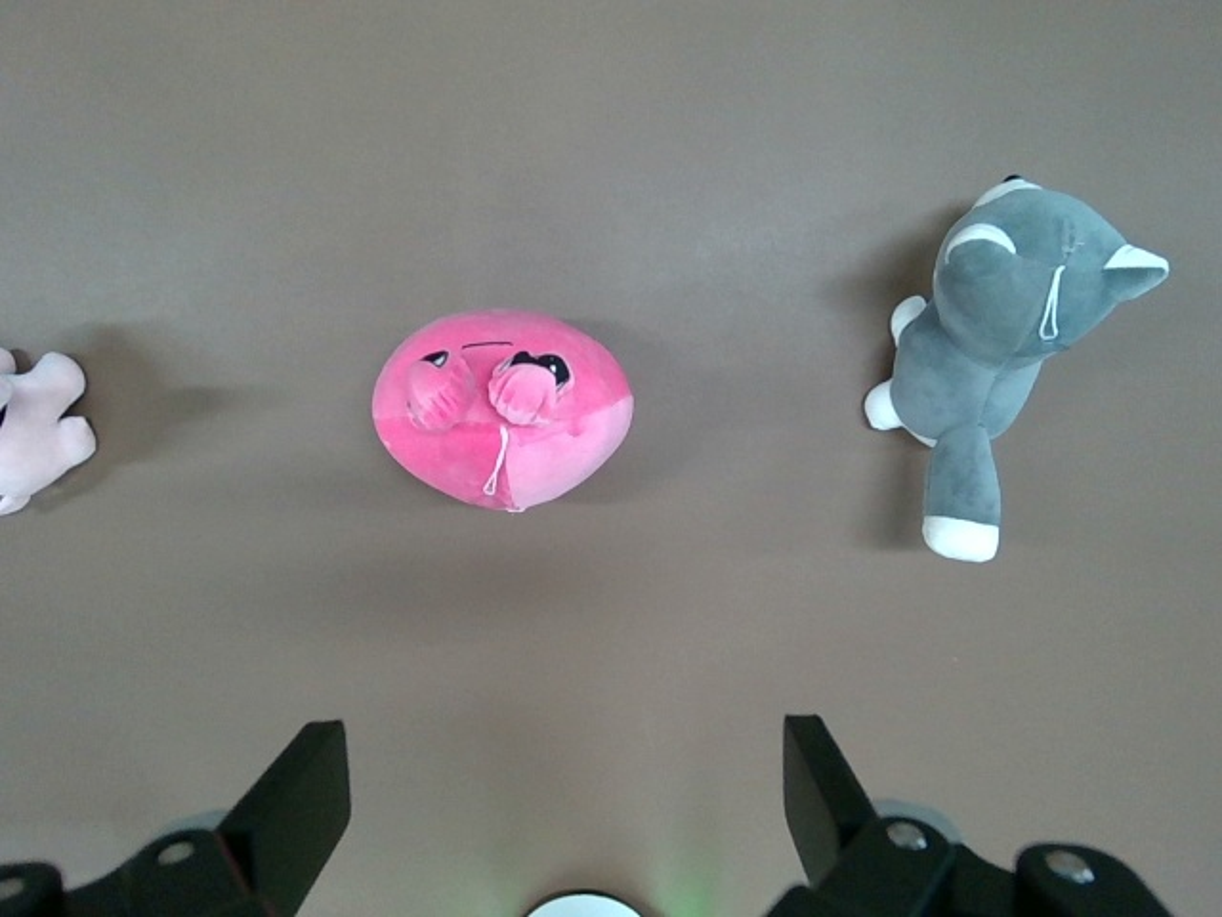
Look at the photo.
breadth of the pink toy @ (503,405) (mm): 164
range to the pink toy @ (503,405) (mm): 443
